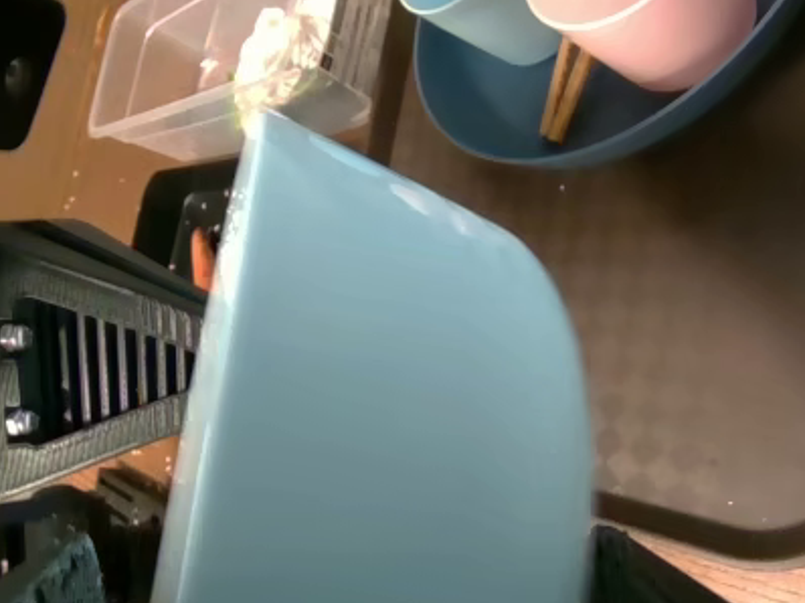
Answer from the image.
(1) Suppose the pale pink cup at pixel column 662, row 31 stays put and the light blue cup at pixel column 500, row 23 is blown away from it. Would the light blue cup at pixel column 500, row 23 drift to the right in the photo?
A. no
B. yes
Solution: A
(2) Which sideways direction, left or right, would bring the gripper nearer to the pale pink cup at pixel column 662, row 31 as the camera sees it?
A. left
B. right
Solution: B
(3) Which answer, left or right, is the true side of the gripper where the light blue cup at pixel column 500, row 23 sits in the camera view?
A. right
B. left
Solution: A
